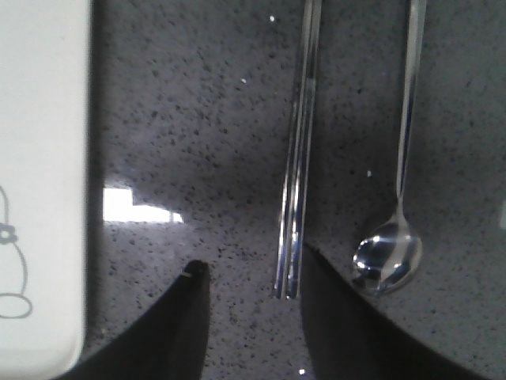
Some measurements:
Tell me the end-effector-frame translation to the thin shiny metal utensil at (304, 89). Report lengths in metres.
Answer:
right 0.02; up 0.05; forward 0.10
